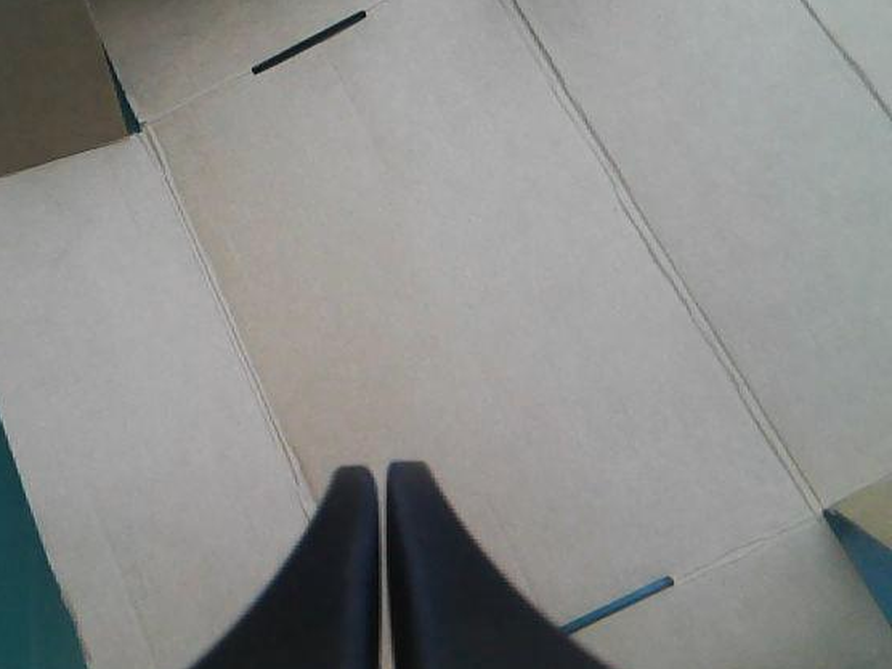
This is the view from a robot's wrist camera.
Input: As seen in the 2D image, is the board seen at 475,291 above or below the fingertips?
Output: above
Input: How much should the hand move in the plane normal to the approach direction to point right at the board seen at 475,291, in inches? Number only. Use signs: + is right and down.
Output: 1.8, 1.6
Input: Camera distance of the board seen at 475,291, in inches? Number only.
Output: 13.5
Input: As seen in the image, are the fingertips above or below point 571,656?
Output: above
